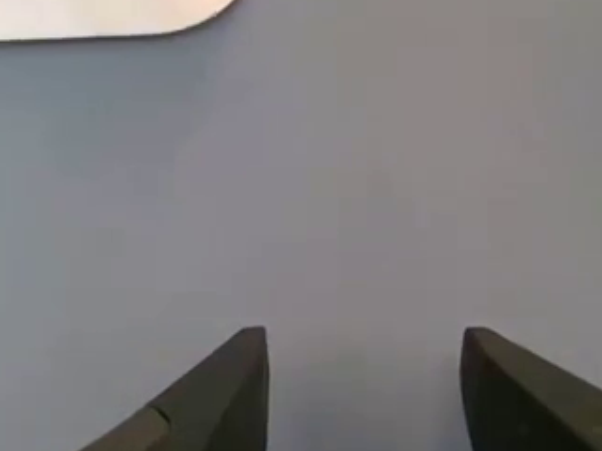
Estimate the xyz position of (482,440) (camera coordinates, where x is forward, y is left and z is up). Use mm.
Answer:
(96, -29, -34)

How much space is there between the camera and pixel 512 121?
0.153 metres

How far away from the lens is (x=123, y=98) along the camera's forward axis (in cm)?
17.0

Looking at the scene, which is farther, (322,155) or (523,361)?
(322,155)

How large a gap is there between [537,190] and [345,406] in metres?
0.067

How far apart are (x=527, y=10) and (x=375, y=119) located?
0.057m

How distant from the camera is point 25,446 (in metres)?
0.121

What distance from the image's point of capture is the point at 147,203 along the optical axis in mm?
151

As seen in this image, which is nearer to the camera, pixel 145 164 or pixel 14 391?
pixel 14 391

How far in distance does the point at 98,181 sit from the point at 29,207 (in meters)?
0.018

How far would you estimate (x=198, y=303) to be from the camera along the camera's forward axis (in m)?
0.135

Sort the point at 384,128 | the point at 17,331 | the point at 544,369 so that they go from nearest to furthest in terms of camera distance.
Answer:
the point at 544,369 < the point at 17,331 < the point at 384,128

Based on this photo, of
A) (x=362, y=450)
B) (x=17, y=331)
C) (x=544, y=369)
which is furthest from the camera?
(x=17, y=331)

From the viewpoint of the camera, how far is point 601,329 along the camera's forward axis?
4.83 inches

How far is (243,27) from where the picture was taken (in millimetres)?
180

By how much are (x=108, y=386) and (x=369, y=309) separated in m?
0.057

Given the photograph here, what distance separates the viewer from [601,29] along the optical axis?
16.7 cm

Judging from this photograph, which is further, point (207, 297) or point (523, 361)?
point (207, 297)

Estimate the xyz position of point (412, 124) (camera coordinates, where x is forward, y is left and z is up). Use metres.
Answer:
(0.156, -0.028, 0.025)

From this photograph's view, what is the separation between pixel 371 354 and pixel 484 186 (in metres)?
0.049

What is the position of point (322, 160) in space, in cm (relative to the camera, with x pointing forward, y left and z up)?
(15.2, -0.5, 1.6)

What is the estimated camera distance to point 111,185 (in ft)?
0.507
